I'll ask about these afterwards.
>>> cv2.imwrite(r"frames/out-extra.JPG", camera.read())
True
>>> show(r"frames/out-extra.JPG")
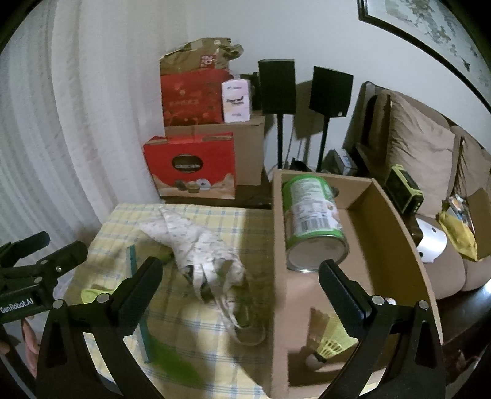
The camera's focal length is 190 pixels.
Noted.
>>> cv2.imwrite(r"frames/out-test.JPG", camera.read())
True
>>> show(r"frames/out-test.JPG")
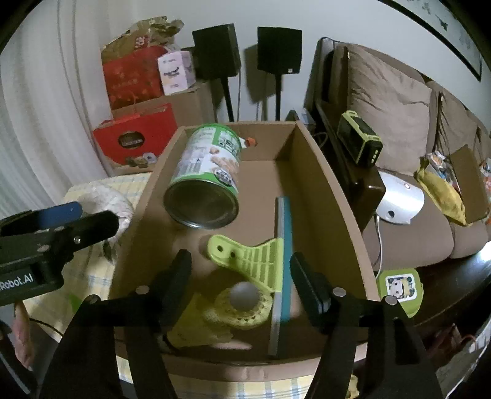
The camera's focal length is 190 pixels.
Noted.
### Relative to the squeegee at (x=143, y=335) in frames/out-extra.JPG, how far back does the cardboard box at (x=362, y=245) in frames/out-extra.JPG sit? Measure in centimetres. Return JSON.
{"estimate_cm": 11.5}

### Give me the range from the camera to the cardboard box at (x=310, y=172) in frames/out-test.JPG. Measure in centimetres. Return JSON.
{"estimate_cm": 26.4}

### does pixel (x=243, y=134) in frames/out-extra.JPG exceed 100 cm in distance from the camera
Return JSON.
{"estimate": false}

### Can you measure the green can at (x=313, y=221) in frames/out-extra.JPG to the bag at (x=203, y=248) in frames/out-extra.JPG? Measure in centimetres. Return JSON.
{"estimate_cm": 17.0}

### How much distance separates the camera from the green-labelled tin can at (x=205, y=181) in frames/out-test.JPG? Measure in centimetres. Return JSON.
{"estimate_cm": 20.7}

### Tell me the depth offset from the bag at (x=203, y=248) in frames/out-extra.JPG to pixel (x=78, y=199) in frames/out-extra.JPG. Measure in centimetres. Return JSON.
{"estimate_cm": 6.2}

